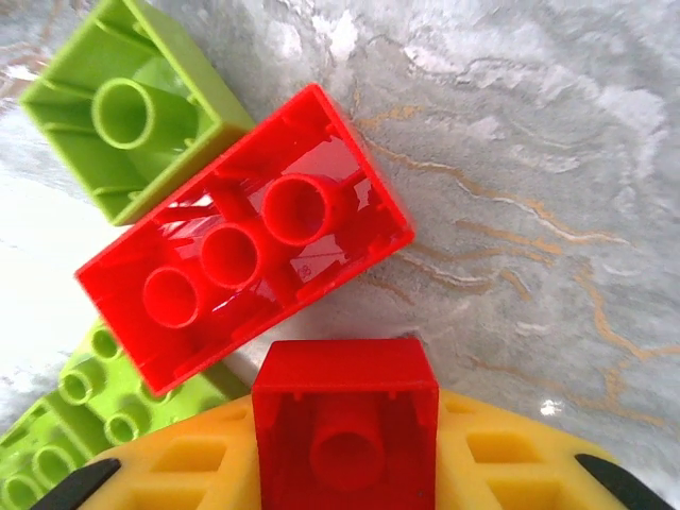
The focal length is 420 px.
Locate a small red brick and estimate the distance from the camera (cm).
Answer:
(345, 431), 7.0 cm

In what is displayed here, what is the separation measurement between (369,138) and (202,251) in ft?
0.142

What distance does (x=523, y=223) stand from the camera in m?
0.088

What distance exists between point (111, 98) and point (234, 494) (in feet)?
0.242

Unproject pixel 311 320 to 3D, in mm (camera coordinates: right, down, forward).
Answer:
(-7, 16, 102)

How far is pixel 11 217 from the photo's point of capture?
116 mm

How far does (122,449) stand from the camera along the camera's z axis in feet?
0.219

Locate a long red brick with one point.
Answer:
(244, 238)

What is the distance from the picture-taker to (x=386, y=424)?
2.97 inches

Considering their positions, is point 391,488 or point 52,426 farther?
point 52,426

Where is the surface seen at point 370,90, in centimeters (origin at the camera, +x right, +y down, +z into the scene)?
(0.6, -3.6, 9.0)

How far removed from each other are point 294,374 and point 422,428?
24 millimetres

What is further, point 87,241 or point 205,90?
point 87,241

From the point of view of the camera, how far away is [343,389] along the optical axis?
0.070 meters

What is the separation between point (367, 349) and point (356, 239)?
0.96 inches

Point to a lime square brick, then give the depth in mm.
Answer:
(133, 106), 84 mm

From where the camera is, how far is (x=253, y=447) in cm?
6.7

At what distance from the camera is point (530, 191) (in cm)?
8.7

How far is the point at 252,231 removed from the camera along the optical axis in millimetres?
78
